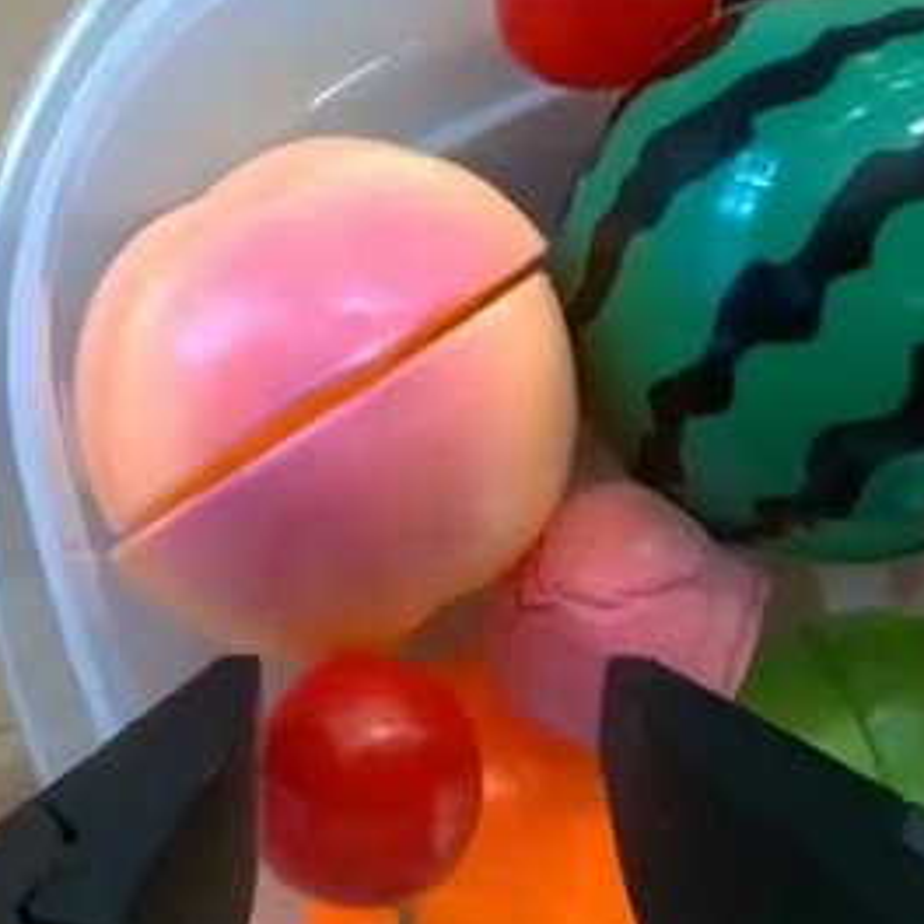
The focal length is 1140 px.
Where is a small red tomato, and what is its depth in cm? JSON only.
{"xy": [369, 782], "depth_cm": 10.4}
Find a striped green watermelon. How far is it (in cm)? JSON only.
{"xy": [876, 250], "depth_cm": 9.7}
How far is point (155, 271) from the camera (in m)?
0.11
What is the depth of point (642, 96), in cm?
11.2
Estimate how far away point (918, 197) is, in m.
0.10
